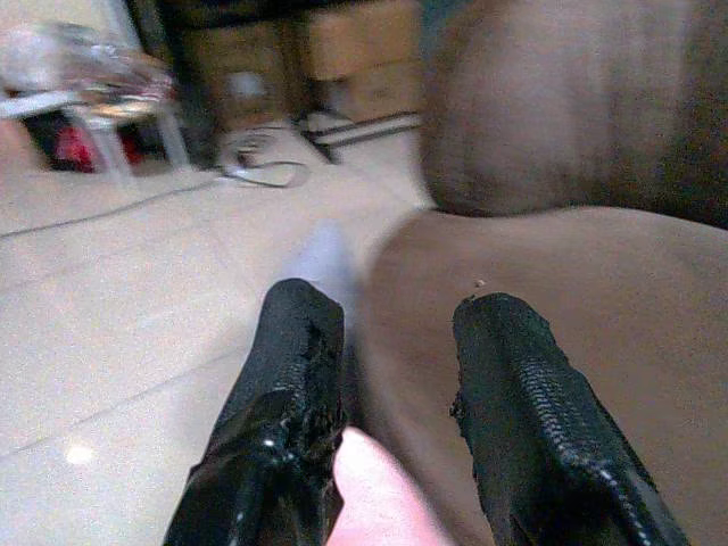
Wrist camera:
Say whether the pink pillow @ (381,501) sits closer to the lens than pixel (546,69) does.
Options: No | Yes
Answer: Yes
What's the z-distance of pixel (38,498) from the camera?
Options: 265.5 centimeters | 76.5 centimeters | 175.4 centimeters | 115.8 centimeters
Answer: 76.5 centimeters
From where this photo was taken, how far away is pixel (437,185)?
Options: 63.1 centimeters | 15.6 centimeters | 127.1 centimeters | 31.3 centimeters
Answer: 63.1 centimeters
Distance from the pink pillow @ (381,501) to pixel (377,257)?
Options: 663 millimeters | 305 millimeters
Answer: 305 millimeters
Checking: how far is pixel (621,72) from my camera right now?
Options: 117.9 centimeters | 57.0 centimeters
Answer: 57.0 centimeters
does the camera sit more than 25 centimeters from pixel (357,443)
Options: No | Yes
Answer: Yes
